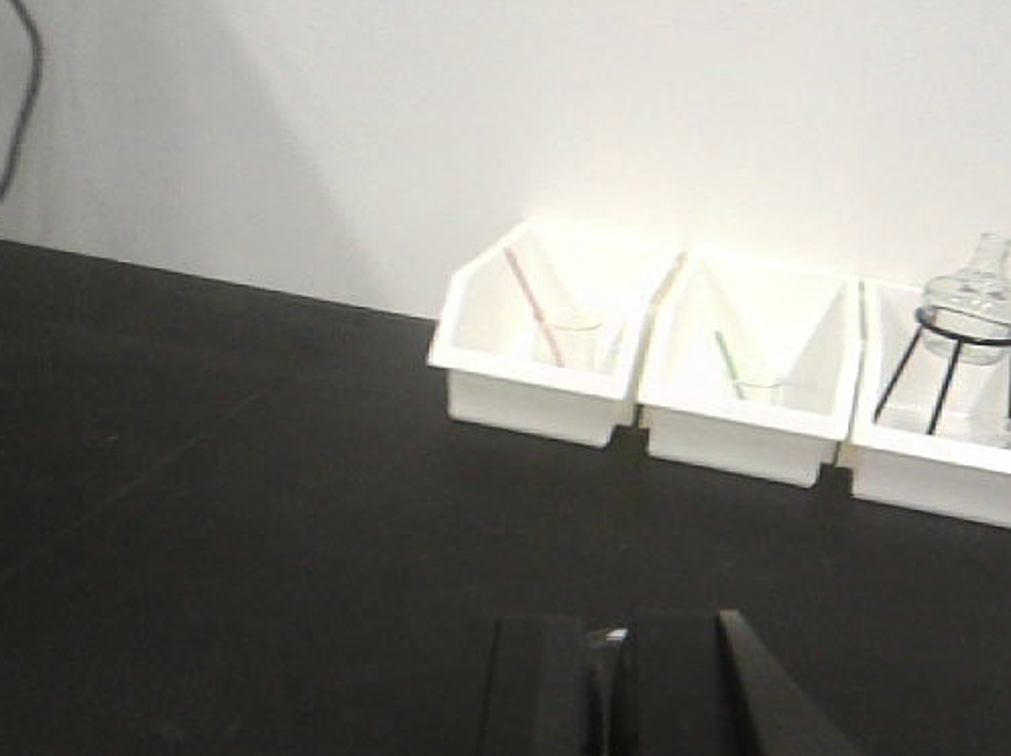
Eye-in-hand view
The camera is 0.340 m above the work surface.
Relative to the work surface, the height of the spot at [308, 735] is 0.000 m.
